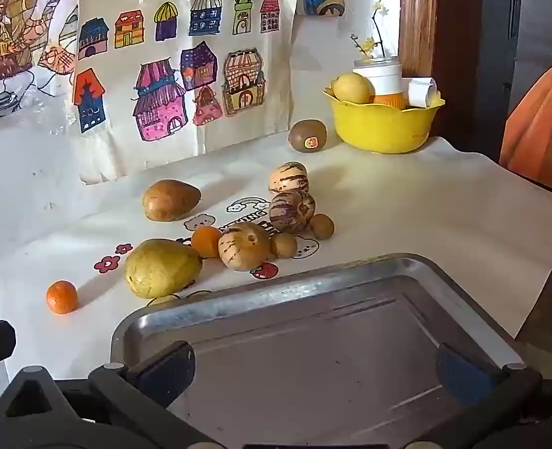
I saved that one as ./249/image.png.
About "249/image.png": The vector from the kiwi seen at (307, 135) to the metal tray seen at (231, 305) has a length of 0.374 m.
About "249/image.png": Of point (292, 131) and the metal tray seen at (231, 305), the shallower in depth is the metal tray seen at (231, 305).
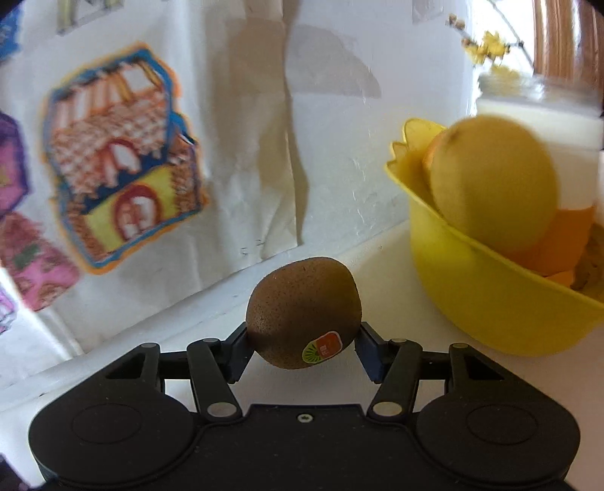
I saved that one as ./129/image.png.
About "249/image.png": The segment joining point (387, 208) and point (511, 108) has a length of 0.525 m.
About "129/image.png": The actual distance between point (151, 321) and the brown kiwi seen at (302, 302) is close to 0.123 m.
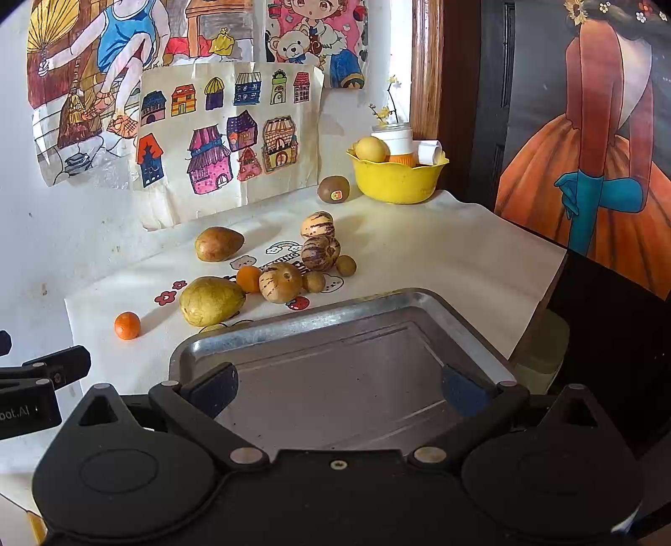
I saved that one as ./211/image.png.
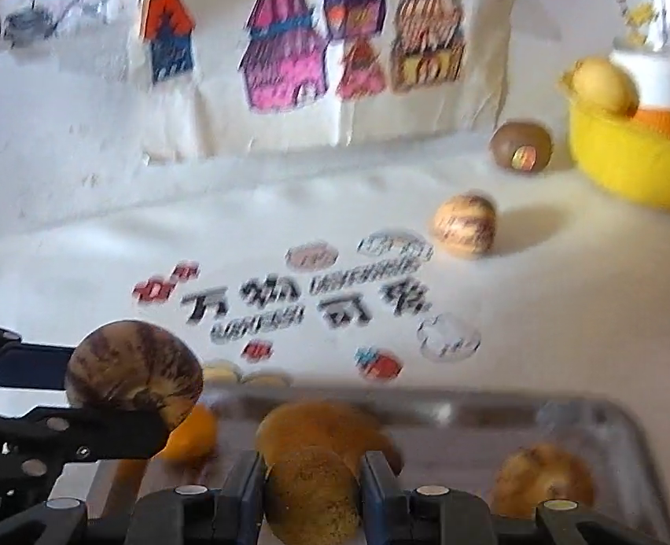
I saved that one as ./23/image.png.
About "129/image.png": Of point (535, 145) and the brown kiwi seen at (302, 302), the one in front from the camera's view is point (535, 145).
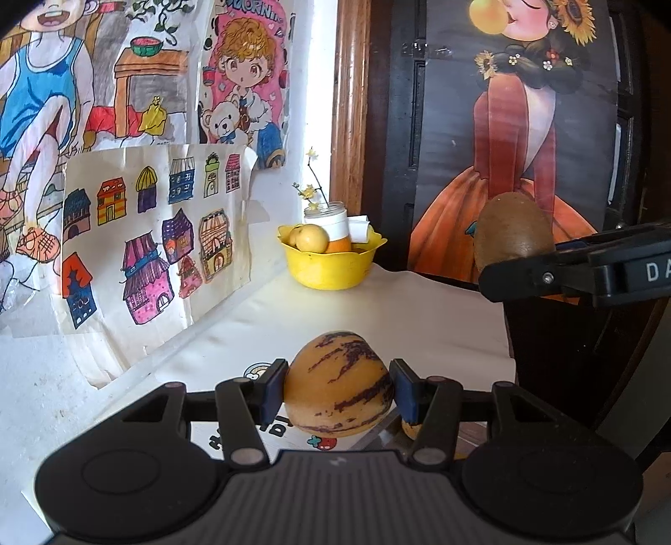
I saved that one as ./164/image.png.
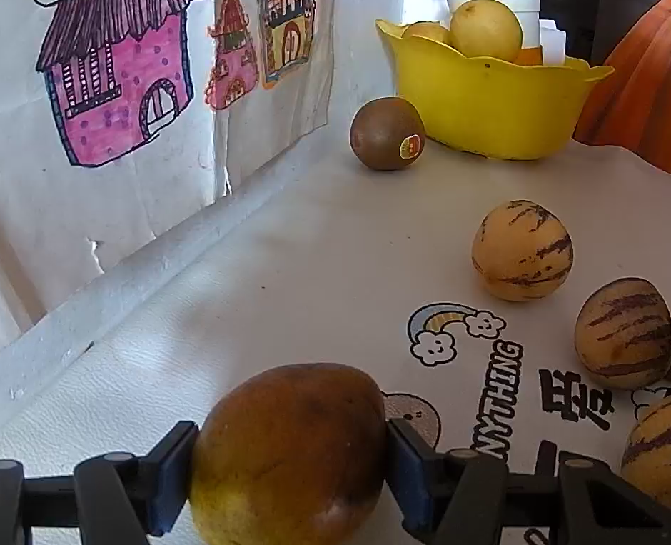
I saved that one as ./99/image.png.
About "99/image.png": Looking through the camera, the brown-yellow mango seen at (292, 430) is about 0.119 m away.
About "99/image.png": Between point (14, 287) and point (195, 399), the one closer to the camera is point (14, 287).
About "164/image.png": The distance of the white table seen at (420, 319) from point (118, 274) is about 0.478 m.
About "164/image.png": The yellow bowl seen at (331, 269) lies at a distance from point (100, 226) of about 0.393 m.
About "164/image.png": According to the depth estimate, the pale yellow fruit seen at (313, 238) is 0.528 m from the camera.
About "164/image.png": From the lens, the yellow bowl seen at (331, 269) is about 0.564 m away.
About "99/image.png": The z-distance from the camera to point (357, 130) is 0.390 m.
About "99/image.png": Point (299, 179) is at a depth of 0.371 m.
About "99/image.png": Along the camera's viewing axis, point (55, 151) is 0.162 m out.
